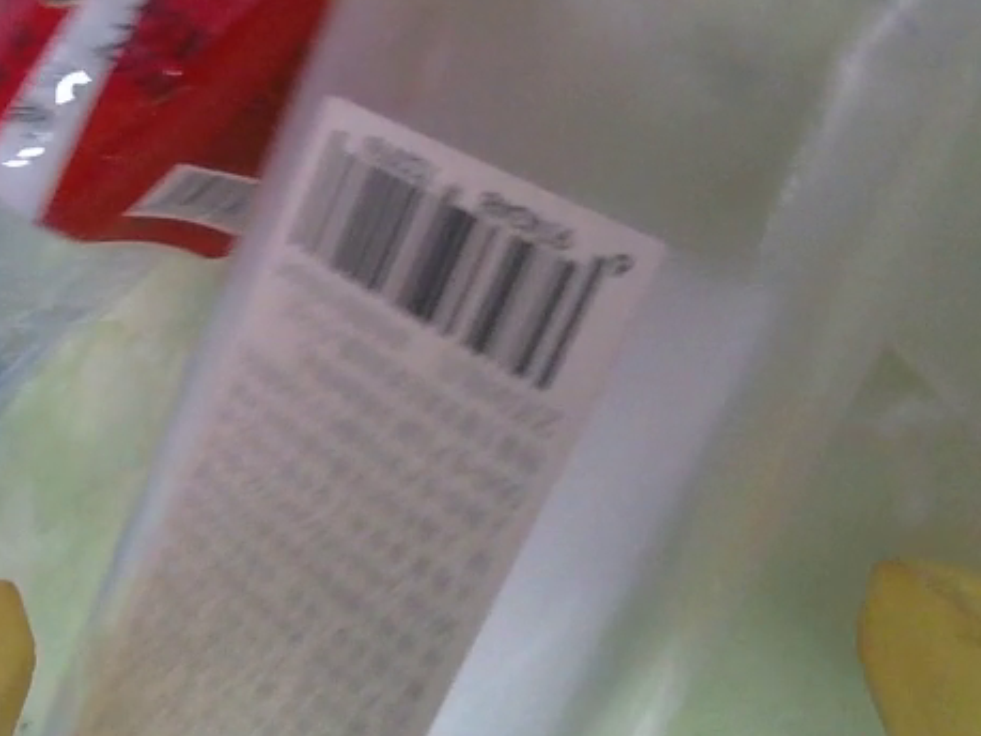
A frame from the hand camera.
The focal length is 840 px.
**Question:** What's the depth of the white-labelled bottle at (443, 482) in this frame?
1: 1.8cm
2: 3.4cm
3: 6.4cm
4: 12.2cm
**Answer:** 3

